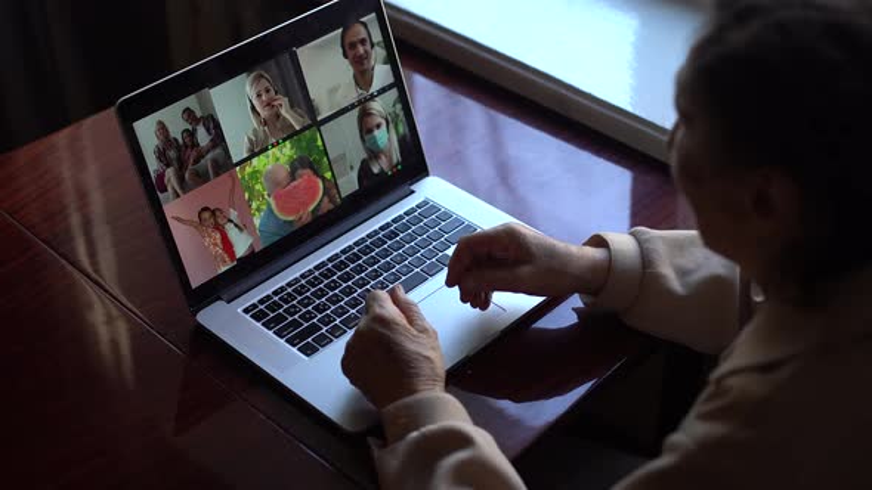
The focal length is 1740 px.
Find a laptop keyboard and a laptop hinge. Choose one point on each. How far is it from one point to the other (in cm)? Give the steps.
Laptop keyboard: pixel (358, 273), depth: about 191.8 cm
Laptop hinge: pixel (312, 245), depth: about 195.4 cm
Gap across the image: about 6.1 cm
Depth gap = 195.4 - 191.8 = 3.6 cm
Straight-line distance = sqrt(gap across the image^2 + depth gap^2) = sqrt(6.1^2 + 3.6^2) = 7.1 cm
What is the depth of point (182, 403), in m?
1.81
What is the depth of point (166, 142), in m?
1.83
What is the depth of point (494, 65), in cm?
226.6
